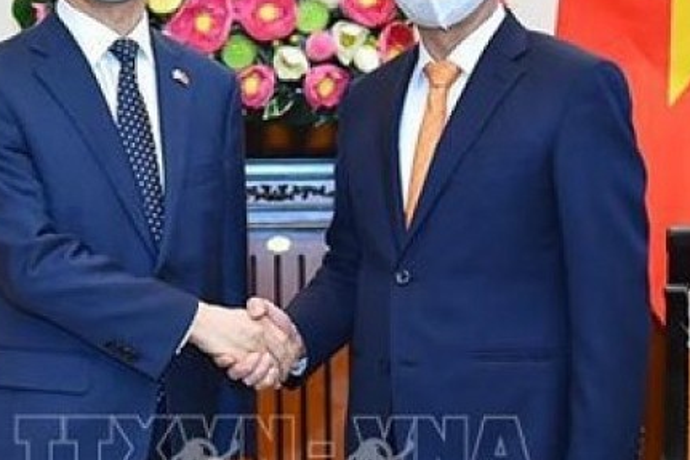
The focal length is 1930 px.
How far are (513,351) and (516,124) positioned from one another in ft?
0.87

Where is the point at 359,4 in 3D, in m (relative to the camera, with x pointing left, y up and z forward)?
(-0.02, 0.34, 2.87)

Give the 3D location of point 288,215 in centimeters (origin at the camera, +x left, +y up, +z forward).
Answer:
(9, 2, 298)

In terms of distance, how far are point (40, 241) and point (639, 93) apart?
1.73 m

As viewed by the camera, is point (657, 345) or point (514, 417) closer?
point (514, 417)

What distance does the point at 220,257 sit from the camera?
7.74ft

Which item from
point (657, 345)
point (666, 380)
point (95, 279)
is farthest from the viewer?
point (657, 345)

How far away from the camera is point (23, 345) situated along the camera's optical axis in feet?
7.33

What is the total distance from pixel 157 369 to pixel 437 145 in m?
0.42

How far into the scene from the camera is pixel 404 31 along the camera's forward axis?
9.51 feet

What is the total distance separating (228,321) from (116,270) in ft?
0.48

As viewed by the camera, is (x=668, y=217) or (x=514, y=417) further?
(x=668, y=217)

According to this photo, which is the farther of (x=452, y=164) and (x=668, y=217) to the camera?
(x=668, y=217)

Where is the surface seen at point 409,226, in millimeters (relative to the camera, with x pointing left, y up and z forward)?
(-76, 4, 2290)

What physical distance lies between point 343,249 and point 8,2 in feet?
6.33

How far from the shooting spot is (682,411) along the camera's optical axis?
2528mm

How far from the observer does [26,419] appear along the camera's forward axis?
2208mm

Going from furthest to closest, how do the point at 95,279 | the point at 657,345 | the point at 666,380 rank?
the point at 657,345
the point at 666,380
the point at 95,279

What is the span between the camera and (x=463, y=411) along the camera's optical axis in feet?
7.40

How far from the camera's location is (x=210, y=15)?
9.30ft

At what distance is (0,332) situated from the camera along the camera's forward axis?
225 cm

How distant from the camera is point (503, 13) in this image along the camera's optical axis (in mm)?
2358

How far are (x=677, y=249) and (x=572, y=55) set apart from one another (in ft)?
1.23
